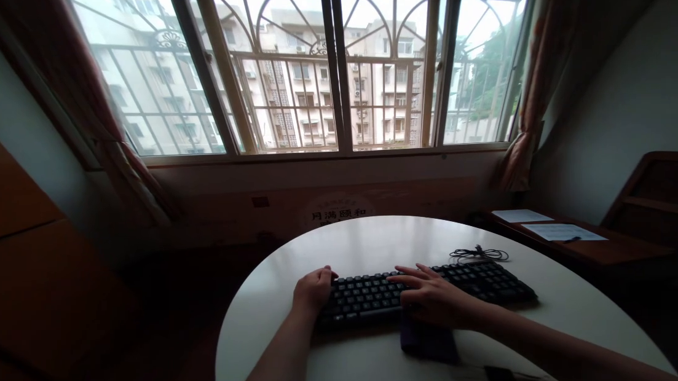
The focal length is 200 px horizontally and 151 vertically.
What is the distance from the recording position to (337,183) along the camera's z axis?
4.867 feet

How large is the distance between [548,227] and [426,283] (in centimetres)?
133.8

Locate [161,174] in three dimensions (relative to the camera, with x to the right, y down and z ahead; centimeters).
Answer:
(-105.9, -12.5, 131.9)

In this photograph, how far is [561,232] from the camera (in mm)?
984

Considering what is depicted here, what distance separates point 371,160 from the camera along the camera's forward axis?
147.2 centimetres

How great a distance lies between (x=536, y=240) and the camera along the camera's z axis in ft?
3.22

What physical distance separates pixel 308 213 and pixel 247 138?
0.80 m

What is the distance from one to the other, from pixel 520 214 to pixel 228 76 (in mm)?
2206

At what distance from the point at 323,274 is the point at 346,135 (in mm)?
1217

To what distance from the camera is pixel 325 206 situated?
1.52 metres

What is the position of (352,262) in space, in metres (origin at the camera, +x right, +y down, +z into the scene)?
(0.133, 0.923, 1.846)

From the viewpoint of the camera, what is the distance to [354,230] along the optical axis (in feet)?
6.48

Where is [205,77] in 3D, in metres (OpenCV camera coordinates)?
(-0.708, -0.805, 1.183)

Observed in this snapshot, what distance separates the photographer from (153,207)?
129.6 cm

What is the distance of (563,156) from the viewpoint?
139.4 centimetres

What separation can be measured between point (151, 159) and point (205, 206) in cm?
46.7

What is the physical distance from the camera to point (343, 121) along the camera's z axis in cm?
133.4
